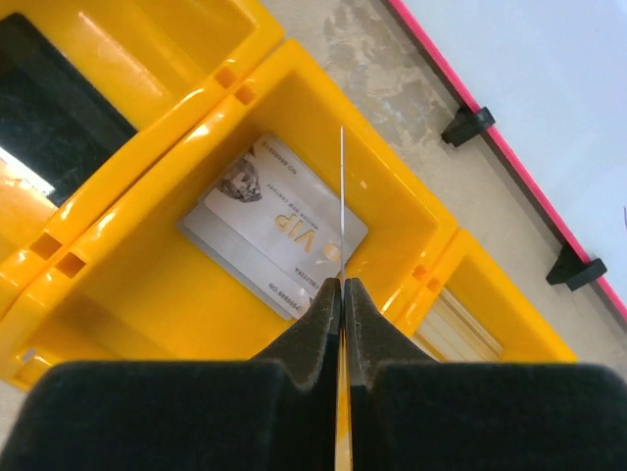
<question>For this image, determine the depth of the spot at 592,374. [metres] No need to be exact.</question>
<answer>Approximately 0.03 metres.</answer>
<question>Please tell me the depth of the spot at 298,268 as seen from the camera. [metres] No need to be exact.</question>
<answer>Somewhere near 0.25 metres.</answer>
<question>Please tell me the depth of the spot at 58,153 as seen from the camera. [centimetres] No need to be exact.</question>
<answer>Depth: 21 centimetres.</answer>
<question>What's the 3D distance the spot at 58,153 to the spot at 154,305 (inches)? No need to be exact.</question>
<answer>Roughly 3 inches.</answer>
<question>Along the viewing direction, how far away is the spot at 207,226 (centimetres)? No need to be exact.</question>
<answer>Its depth is about 23 centimetres.</answer>
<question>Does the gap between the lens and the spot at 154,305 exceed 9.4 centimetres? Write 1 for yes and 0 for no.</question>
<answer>1</answer>
